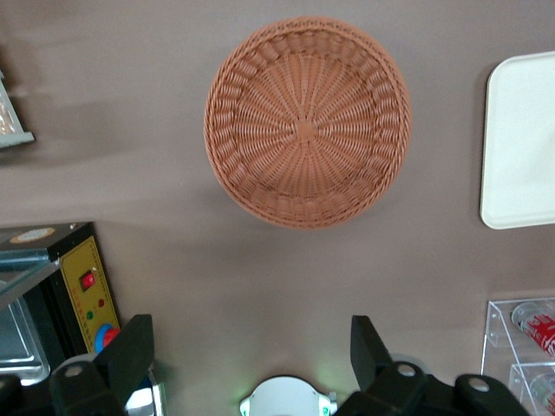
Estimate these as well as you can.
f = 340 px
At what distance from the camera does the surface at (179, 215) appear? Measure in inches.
About 22.9 inches
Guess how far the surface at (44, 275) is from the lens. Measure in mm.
About 465 millimeters
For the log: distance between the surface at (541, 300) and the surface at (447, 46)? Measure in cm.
About 48.1 centimeters
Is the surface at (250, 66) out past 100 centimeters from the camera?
No
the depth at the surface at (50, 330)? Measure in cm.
About 50.1 centimeters
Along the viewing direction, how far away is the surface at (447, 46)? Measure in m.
About 0.485 meters
